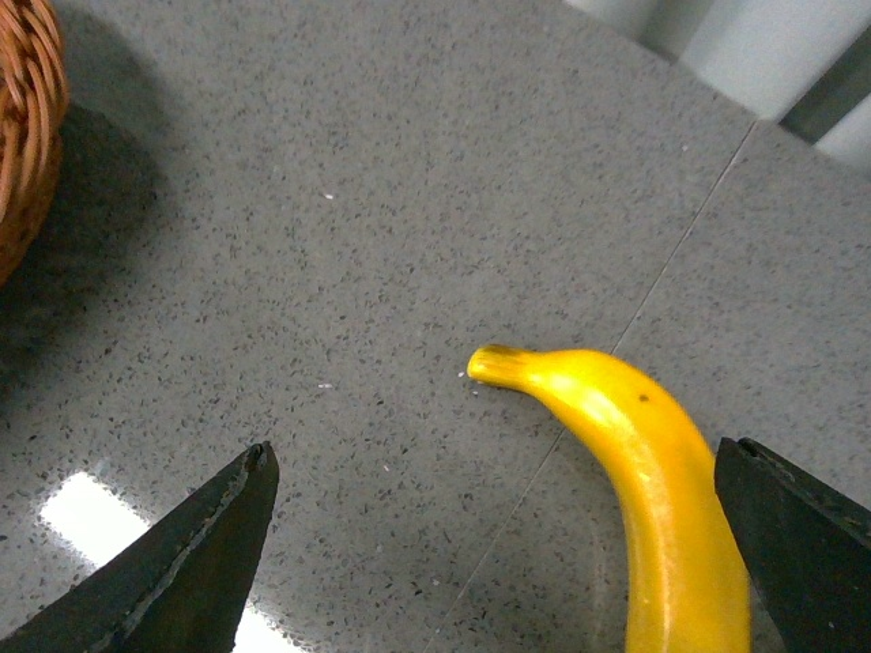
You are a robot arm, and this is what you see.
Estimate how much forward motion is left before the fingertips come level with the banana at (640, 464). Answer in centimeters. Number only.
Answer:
7.5
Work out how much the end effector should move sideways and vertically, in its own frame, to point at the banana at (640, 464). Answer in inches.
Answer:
2.7 right / 2.9 down
